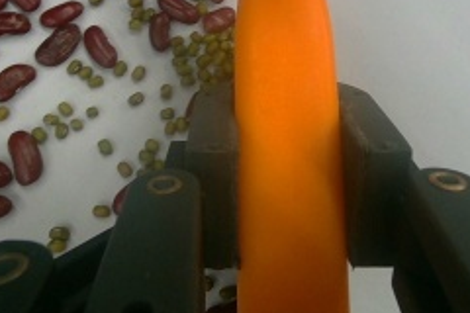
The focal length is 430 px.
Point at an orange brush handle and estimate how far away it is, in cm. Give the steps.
Position in the image: (292, 300)
Edge pixels: (238, 124), (337, 122)
Span in pixels = sqrt((337 - 238)^2 + (124 - 122)^2) = 99 px
Actual span: about 1.8 cm
Depth = focal length * actual span / span in pixels = 430 * 1.8 / 99 = 7.8 cm
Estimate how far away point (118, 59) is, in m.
0.149
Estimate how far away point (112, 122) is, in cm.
14.4
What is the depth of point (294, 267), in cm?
7.3
